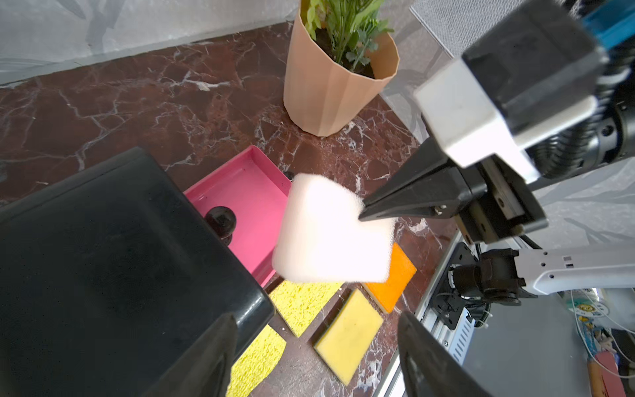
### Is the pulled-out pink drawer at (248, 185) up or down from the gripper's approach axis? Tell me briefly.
Go down.

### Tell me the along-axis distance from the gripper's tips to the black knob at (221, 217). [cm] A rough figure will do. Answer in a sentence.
Measured along the approach axis, the fingertips are short of the black knob at (221, 217) by 12 cm.

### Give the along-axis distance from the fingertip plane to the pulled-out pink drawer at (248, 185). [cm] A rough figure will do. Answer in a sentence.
The approach-axis offset between the TCP and the pulled-out pink drawer at (248, 185) is 31 cm.

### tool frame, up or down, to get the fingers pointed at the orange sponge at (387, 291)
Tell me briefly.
Shift down.

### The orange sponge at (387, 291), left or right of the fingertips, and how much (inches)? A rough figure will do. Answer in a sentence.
Laterally, the orange sponge at (387, 291) lies away from the gripper tips by 5 in right.

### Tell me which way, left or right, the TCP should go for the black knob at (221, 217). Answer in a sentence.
The side of the gripper that the black knob at (221, 217) is on is the left.

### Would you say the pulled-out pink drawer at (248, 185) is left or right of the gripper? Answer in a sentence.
Relative to the gripper, the pulled-out pink drawer at (248, 185) is on the left.

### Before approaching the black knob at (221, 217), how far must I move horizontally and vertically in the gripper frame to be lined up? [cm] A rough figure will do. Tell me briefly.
Shift 9 cm left and 3 cm down.

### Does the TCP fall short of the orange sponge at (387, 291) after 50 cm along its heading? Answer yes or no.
No.

